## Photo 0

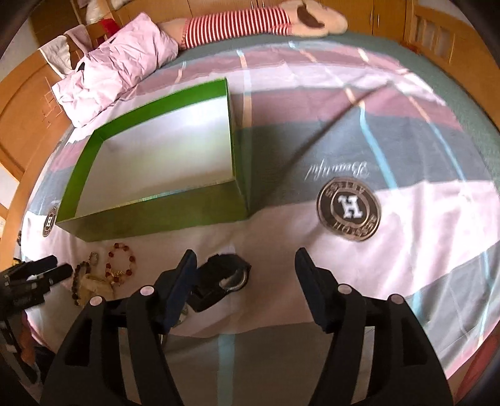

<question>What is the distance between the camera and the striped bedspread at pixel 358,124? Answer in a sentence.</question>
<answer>The range from the camera to the striped bedspread at pixel 358,124 is 24.8 cm.</answer>
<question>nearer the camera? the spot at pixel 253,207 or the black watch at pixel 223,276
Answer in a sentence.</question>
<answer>Between the spot at pixel 253,207 and the black watch at pixel 223,276, the one that comes first in depth is the black watch at pixel 223,276.</answer>
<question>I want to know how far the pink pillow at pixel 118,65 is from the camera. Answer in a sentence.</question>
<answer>The camera sees the pink pillow at pixel 118,65 at a depth of 44.6 cm.</answer>
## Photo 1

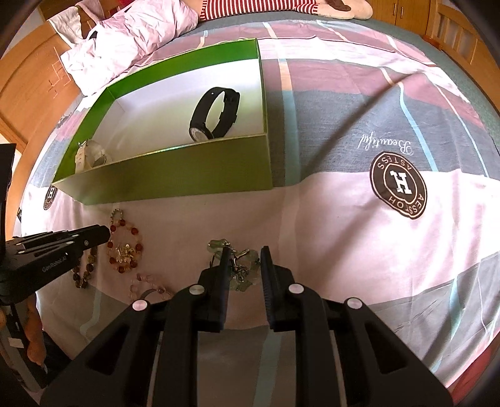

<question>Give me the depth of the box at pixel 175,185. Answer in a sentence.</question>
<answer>The camera sees the box at pixel 175,185 at a depth of 16.6 cm.</answer>
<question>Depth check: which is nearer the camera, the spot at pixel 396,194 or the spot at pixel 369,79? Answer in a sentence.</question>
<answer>Looking at the spot at pixel 396,194 and the spot at pixel 369,79, what sits nearer the lens is the spot at pixel 396,194.</answer>
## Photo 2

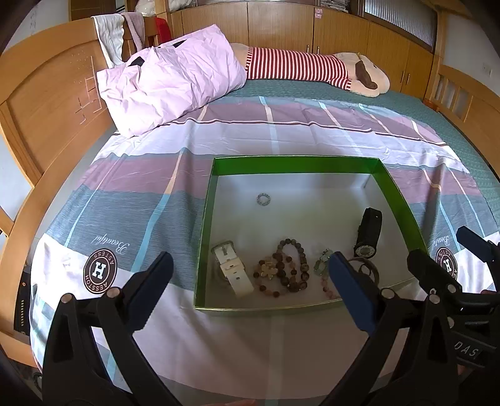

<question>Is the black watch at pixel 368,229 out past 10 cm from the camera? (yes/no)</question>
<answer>Yes</answer>
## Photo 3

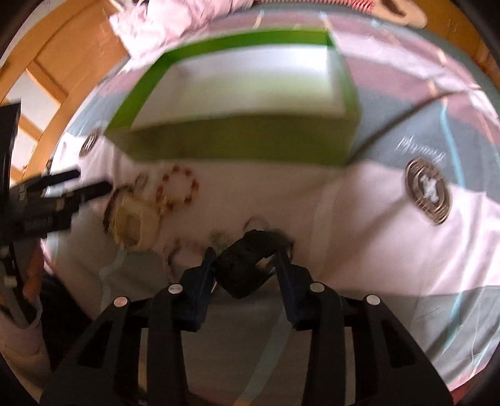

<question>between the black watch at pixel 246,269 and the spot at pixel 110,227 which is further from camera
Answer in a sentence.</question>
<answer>Between the black watch at pixel 246,269 and the spot at pixel 110,227, the greater distance from the camera belongs to the spot at pixel 110,227.</answer>
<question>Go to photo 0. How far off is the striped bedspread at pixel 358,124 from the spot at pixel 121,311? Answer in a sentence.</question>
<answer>The estimated distance from the striped bedspread at pixel 358,124 to the spot at pixel 121,311 is 34.4 cm.</answer>
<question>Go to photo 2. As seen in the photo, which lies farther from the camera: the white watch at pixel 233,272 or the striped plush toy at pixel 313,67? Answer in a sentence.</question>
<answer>Of the two, the white watch at pixel 233,272 and the striped plush toy at pixel 313,67, the farther is the striped plush toy.</answer>
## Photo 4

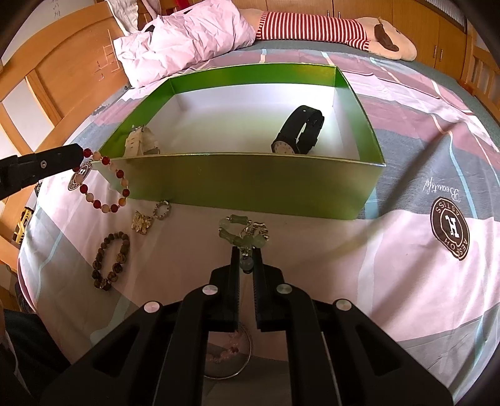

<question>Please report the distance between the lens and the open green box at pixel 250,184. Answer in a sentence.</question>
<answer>The open green box at pixel 250,184 has a depth from the camera of 14.1 cm.</answer>
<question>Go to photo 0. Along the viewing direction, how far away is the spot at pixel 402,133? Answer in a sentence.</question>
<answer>The spot at pixel 402,133 appears at a camera distance of 23.4 cm.</answer>
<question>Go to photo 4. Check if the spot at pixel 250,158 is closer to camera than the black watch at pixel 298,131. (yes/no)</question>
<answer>Yes</answer>
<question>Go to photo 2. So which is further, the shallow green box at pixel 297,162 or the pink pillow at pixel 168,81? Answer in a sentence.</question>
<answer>Of the shallow green box at pixel 297,162 and the pink pillow at pixel 168,81, the one farther from the camera is the pink pillow.</answer>
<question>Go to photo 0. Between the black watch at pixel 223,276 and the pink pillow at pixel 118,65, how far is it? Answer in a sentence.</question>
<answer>A straight line from the pink pillow at pixel 118,65 to the black watch at pixel 223,276 would be 78.3 cm long.</answer>
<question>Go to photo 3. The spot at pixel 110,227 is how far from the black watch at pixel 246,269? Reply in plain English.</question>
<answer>Straight-line distance, the black watch at pixel 246,269 to the spot at pixel 110,227: 21.3 cm.</answer>
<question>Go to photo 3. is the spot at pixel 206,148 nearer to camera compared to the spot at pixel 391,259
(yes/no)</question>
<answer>No</answer>
